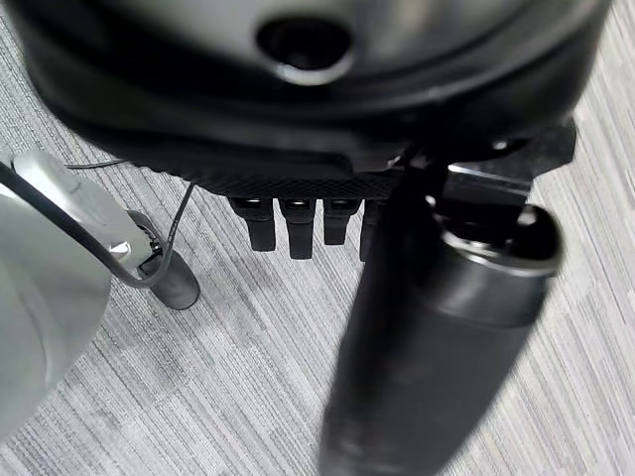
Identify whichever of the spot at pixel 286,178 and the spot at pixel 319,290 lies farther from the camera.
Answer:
The spot at pixel 319,290.
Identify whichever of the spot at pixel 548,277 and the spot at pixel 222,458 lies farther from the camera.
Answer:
The spot at pixel 222,458.
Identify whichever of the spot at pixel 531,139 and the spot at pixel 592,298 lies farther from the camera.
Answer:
The spot at pixel 592,298.
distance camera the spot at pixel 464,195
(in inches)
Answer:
Approx. 2.6 in.
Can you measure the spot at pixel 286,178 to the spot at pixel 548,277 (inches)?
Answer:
Approx. 2.7 in.
